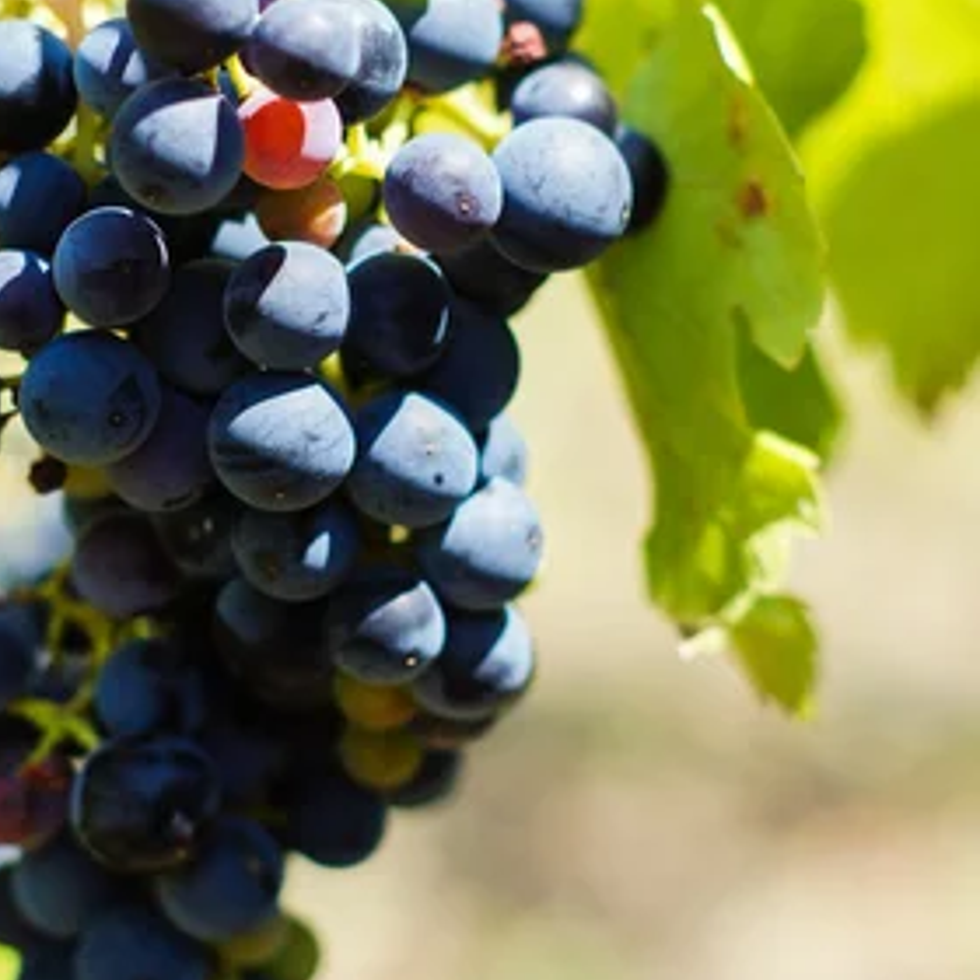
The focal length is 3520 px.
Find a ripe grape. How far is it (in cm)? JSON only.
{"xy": [12, 85], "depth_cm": 39.0}
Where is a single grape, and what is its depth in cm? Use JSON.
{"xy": [558, 194], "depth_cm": 39.4}
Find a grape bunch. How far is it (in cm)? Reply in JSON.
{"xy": [232, 509], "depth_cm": 40.4}
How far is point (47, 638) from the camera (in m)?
0.44
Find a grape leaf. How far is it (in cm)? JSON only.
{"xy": [698, 355], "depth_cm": 42.4}
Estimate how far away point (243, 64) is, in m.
0.38
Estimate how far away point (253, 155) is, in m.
0.38
